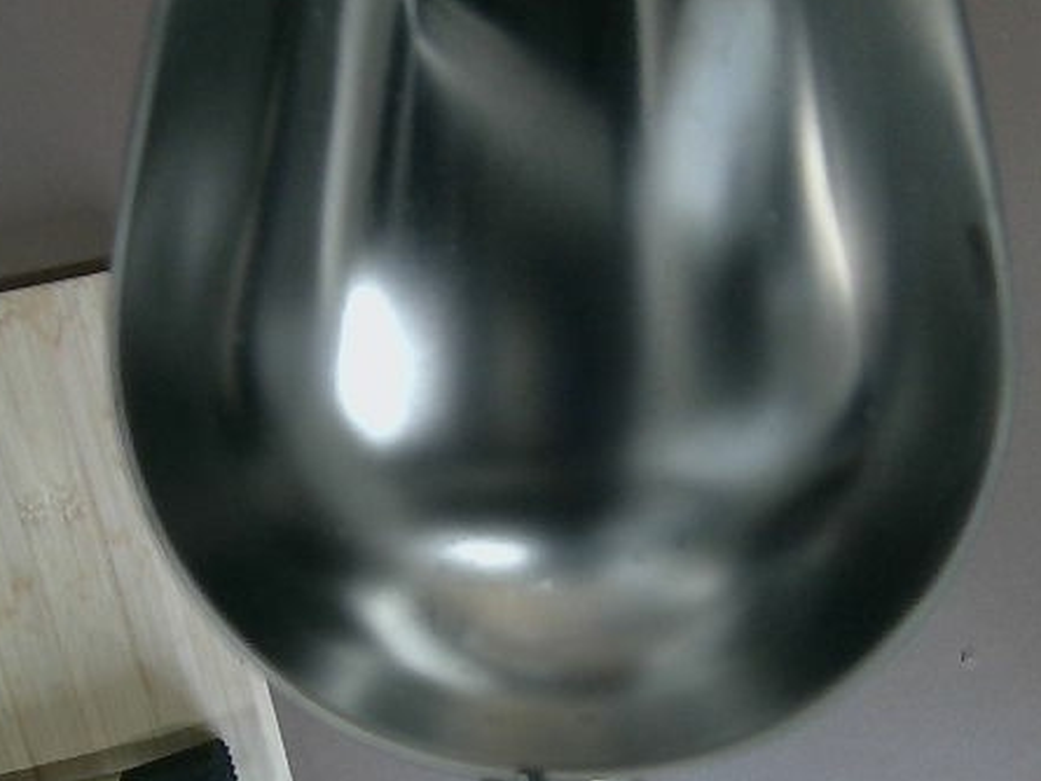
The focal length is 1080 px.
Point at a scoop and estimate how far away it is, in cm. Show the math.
Position in the image: (562, 337)
Edges: (150, 502), (971, 502)
Span in the image = 971 - 150 = 821 px
True span: about 8.2 cm
Distance = focal length * true span / span in the image = 1080 * 8.2 / 821 = 10.8 cm
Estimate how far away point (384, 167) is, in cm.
10.9
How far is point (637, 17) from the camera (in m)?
0.110
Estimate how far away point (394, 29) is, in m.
0.110
